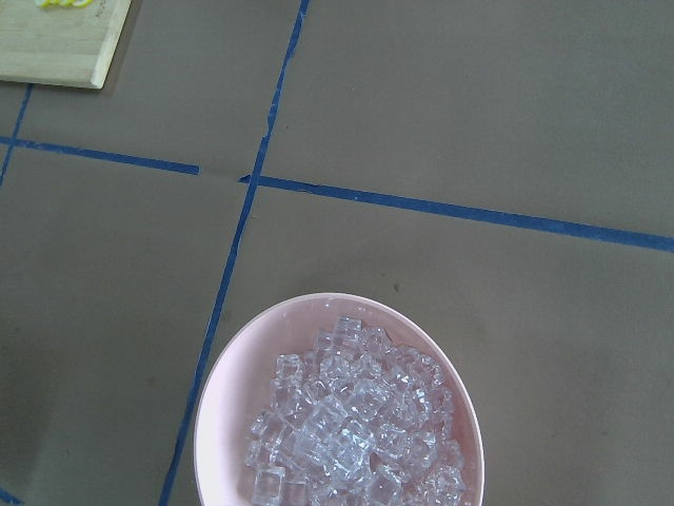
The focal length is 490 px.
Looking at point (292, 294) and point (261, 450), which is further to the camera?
point (292, 294)

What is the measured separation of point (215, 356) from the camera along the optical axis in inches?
18.68

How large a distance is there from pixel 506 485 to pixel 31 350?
1.745 feet

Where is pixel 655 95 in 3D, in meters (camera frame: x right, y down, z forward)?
(0.241, -0.119, 0.369)

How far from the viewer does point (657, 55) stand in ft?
1.225

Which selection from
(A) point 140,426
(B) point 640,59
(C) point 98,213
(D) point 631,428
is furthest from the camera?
(C) point 98,213

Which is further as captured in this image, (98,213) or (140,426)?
(98,213)

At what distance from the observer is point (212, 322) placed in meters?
0.484

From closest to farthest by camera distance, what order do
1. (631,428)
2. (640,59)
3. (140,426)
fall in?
(631,428)
(640,59)
(140,426)

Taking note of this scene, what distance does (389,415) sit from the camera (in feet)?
1.178

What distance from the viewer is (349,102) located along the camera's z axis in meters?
0.470

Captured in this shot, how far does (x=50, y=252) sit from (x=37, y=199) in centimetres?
7.9

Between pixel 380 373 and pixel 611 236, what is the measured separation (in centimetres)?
20.1

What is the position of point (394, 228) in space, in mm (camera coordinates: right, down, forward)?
(49, -20, 429)

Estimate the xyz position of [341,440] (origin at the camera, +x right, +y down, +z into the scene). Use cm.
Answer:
(0.3, 14.1, 36.3)

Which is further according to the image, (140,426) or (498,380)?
(140,426)

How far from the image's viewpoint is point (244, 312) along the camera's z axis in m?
0.471

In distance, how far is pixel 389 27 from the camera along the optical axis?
46.9 cm

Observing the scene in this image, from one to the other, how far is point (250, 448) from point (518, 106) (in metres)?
0.356

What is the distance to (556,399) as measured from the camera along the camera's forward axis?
35.7 cm

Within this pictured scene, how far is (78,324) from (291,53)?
381mm

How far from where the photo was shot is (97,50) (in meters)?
0.600

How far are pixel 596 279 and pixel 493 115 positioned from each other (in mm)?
158
